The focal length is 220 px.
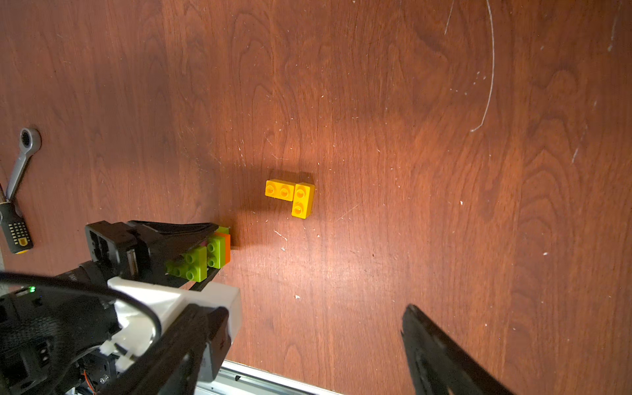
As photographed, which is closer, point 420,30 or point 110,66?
point 420,30

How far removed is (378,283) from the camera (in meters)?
0.230

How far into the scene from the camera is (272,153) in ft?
0.813

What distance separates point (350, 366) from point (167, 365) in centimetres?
25.1

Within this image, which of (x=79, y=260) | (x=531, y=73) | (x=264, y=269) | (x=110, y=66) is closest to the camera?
(x=531, y=73)

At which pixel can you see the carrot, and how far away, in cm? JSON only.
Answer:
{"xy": [205, 256], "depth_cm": 23.8}

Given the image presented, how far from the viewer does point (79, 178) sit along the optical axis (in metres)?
0.362

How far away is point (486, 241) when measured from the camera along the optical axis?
19.6 cm

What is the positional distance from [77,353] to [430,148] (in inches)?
12.39

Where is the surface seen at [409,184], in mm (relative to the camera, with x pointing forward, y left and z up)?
(209, -99, 8)

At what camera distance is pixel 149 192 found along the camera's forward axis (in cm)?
31.5

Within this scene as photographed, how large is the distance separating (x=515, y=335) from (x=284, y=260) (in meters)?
0.226

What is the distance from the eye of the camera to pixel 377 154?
21.4cm

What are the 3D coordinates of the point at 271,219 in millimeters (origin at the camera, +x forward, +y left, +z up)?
(258, 40, -28)

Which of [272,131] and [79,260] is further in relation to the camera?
[79,260]

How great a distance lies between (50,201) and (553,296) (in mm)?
700

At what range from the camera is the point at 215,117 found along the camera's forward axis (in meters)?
0.266

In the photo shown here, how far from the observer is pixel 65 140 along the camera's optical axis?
359 millimetres
